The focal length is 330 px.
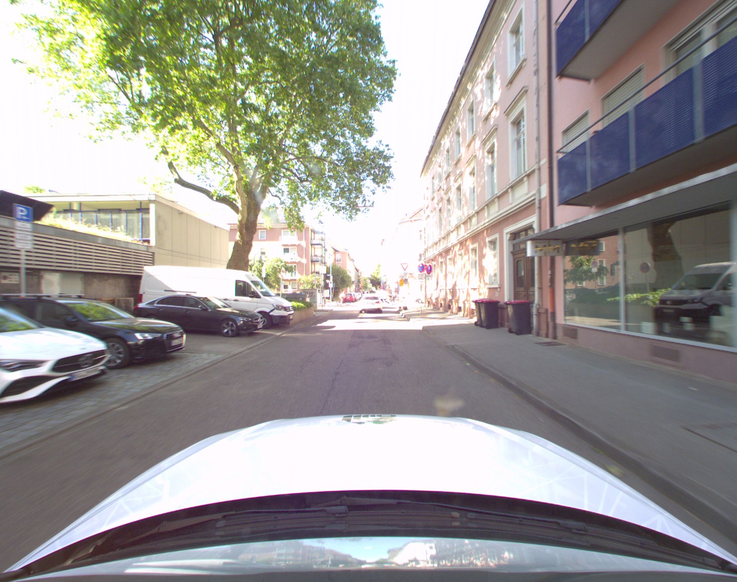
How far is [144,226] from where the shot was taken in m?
20.5

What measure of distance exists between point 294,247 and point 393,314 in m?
34.1

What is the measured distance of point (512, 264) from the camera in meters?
12.3

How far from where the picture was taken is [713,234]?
71.1ft

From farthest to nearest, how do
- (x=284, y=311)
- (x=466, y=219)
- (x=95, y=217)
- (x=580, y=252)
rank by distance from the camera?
(x=95, y=217) > (x=466, y=219) > (x=284, y=311) > (x=580, y=252)

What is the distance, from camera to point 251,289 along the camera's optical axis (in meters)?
16.3

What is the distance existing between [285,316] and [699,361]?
12.9m

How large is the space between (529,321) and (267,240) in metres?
48.7

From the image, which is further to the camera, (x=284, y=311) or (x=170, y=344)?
(x=284, y=311)

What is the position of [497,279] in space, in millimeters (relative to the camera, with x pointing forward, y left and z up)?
(13762, -5343, 491)

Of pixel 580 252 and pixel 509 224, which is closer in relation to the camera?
pixel 580 252

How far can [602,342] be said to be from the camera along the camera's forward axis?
724cm

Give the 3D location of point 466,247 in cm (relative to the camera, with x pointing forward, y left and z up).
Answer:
(1736, -516, 224)

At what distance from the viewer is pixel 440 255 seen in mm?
24011

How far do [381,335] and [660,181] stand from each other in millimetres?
8691

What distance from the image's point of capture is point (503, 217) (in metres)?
12.4

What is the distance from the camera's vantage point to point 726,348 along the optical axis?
472 cm

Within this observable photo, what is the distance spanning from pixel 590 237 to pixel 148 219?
833 inches

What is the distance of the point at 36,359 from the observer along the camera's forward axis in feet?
14.8

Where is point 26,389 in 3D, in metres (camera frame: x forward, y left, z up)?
(4.39, 4.59, -1.31)

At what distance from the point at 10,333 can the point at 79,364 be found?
3.80ft

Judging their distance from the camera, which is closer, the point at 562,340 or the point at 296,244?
the point at 562,340

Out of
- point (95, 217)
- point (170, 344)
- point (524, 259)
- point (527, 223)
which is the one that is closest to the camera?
point (170, 344)
